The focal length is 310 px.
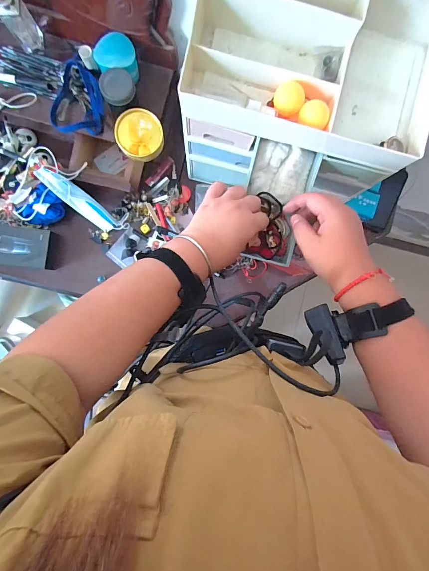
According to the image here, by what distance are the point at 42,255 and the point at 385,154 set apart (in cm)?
62.4

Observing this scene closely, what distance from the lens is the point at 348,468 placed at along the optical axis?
17.9cm

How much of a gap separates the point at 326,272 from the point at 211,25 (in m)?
0.373

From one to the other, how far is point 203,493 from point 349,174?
483mm

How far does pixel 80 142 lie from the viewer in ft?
2.004

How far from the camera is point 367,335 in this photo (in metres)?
0.340

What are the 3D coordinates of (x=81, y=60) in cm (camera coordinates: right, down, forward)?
(-23.3, -39.4, 54.5)

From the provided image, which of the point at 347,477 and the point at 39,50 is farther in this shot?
the point at 39,50

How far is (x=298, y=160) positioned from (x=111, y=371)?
1.233 feet

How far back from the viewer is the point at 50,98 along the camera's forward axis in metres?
0.572

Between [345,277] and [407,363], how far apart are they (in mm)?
107

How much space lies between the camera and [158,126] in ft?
1.807

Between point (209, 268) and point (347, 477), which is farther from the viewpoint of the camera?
point (209, 268)

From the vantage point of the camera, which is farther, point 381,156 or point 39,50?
point 39,50

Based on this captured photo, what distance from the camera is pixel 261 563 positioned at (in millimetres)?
130

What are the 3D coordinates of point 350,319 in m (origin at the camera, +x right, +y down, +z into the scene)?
(0.156, 0.039, 0.358)

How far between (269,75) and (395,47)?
0.197m

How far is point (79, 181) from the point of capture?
23.68 inches

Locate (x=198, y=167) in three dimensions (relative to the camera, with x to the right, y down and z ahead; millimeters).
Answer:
(-33, -241, 633)

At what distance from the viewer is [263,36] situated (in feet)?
1.389

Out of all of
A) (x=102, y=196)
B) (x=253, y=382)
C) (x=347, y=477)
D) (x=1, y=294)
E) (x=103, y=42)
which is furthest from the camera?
(x=1, y=294)

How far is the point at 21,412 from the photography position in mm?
229

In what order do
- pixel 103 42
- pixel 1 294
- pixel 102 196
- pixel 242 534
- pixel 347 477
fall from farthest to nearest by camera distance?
pixel 1 294 > pixel 102 196 > pixel 103 42 > pixel 347 477 > pixel 242 534
